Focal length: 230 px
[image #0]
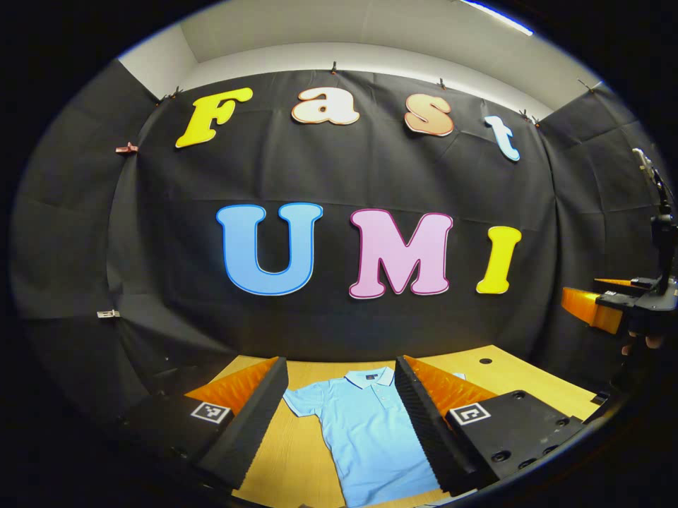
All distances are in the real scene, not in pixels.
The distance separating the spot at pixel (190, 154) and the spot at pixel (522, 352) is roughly 1736mm.
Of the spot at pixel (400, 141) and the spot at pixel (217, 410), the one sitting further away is the spot at pixel (400, 141).
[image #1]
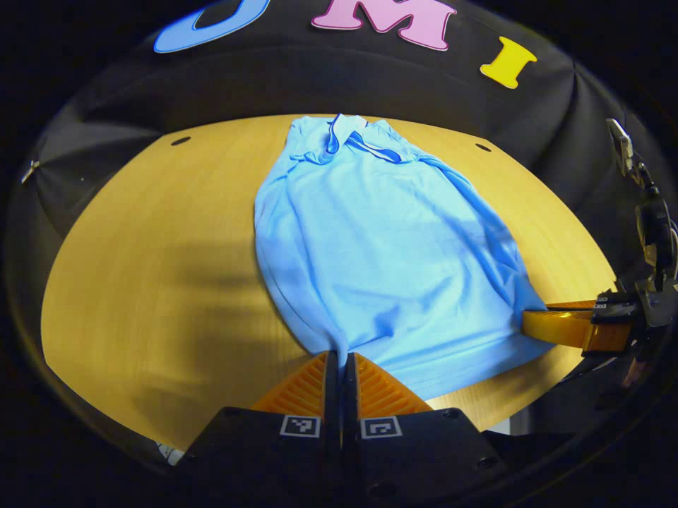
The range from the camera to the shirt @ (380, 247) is 207mm.
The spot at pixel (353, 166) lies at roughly 302mm from the camera.
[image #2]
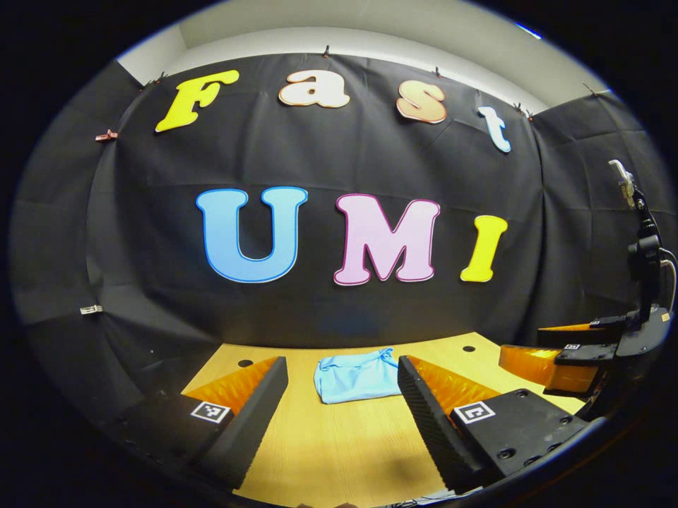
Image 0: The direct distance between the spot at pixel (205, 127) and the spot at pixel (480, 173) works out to 1055mm.
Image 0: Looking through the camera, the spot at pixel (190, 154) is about 620mm away.
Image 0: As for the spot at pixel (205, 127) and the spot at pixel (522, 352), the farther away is the spot at pixel (522, 352).
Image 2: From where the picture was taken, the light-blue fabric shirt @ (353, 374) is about 628mm away.
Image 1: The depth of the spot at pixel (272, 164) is 303mm.
